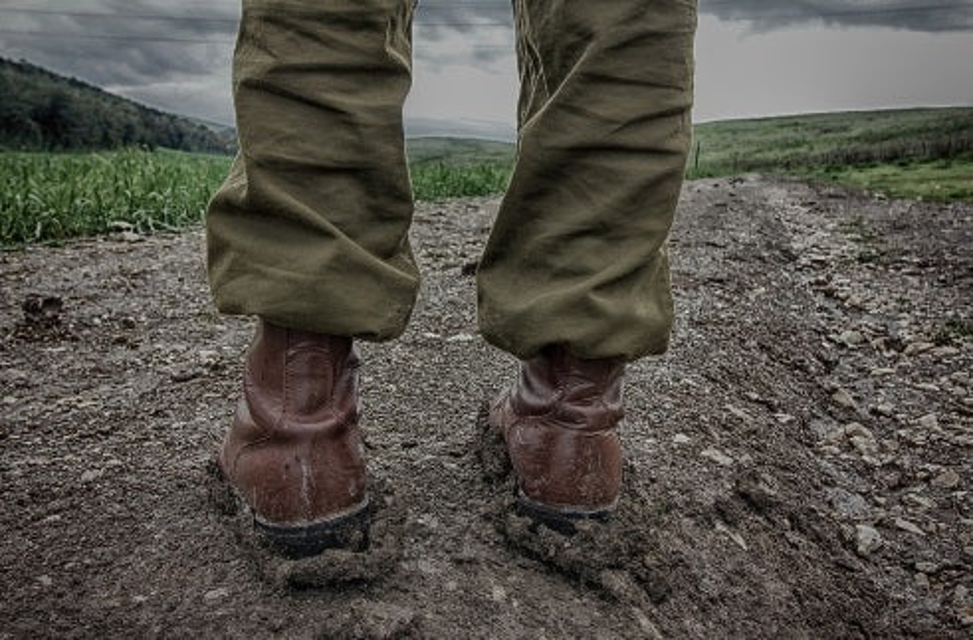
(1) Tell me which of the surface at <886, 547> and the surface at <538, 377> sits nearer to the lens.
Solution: The surface at <538, 377>.
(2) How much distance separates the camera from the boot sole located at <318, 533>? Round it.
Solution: 93 cm.
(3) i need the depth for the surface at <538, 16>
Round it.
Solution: 94 cm.
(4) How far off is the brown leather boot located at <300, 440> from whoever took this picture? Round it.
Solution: 92 cm.
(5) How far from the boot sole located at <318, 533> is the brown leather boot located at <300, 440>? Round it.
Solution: 7 cm.
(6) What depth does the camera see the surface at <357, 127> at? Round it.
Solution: 88 cm.
